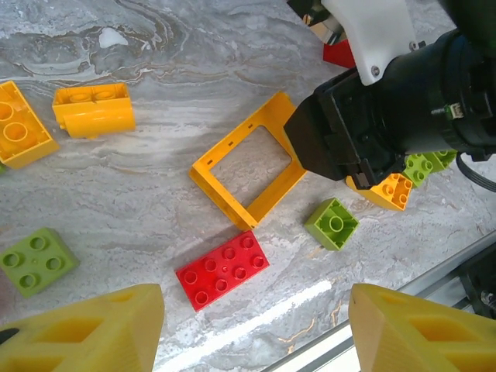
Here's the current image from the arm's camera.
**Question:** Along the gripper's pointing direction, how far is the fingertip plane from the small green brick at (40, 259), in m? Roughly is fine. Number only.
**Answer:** 0.08

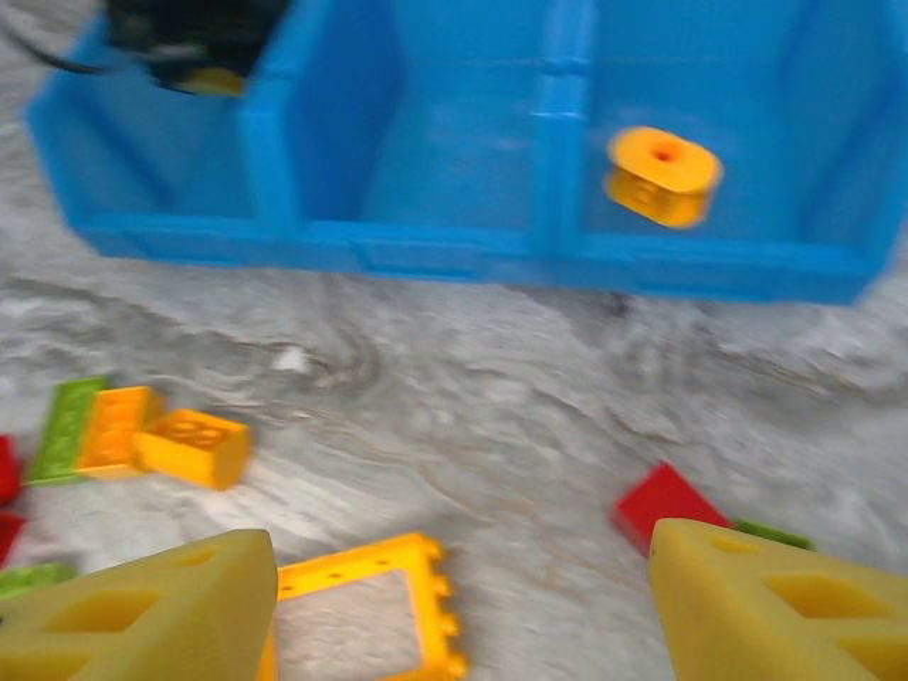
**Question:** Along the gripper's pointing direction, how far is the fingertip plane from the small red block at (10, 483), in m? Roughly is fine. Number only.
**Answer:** 0.18

